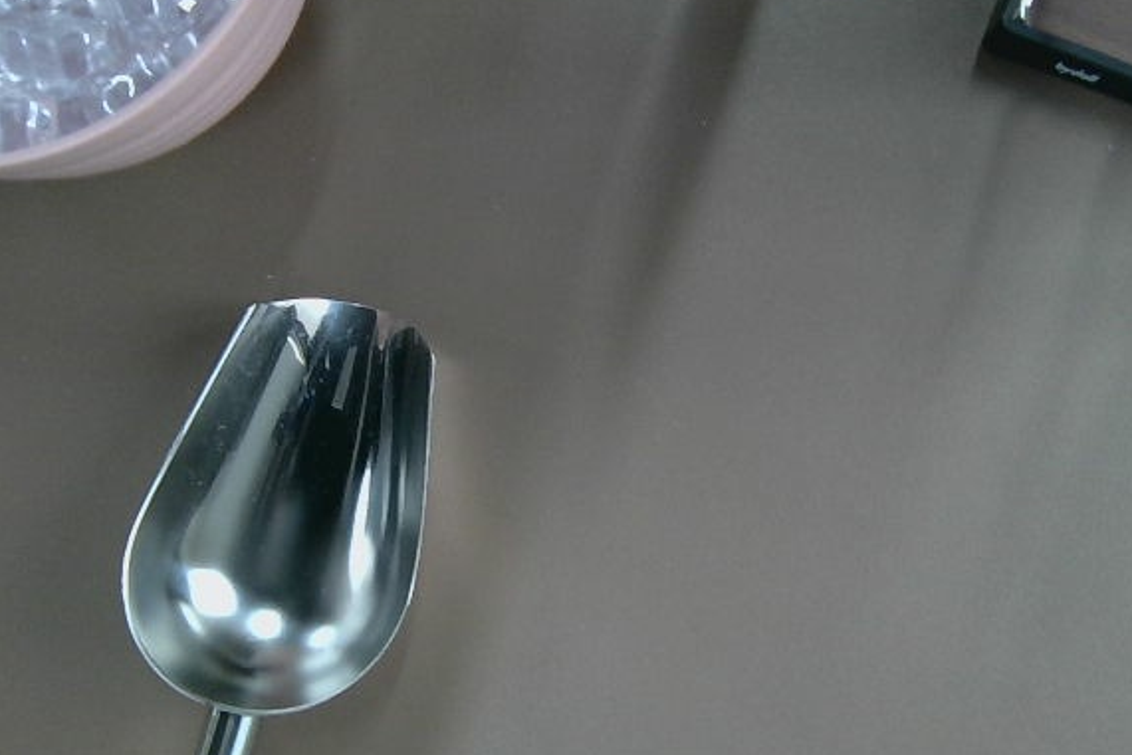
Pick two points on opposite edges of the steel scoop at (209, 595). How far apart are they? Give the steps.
True size: about 8.9 cm
Edge pixels: (125, 551), (362, 675)
Apparent size = sqrt((362 - 125)^2 + (675 - 551)^2) = 267 px
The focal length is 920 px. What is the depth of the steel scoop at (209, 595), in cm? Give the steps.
Depth = focal length * true size / apparent size = 920 * 8.9 / 267 = 30.7 cm
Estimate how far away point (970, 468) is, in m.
0.335
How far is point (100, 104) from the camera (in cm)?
27.5
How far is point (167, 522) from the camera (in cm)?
30.9
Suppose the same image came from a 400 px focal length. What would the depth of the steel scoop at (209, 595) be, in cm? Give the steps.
Depth = focal length * true size / apparent size = 400 * 8.9 / 267 = 13.3 cm
